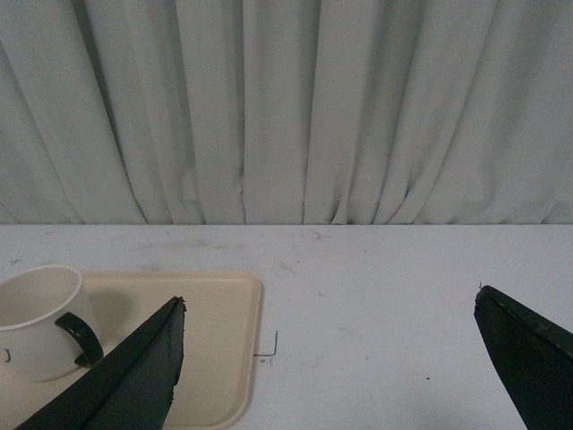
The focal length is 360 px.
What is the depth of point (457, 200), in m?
0.59
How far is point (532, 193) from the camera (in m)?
0.57
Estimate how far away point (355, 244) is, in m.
0.58
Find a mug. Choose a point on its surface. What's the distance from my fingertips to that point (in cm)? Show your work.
Where the fingertips would meet: pixel (315, 299), depth ≈ 10.0 cm
Mug: pixel (48, 324), depth ≈ 33.3 cm
Ahead = object depth − fingertip depth = 33.3 − 10.0 = 23.3 cm
Right of the fingertips ≈ -23.3 cm
Down from the fingertips ≈ 7.7 cm
Straight-line distance = √(ahead² + right² + down²) = √(23.3² + (-23.3)² + 7.7²) = 33.8 cm
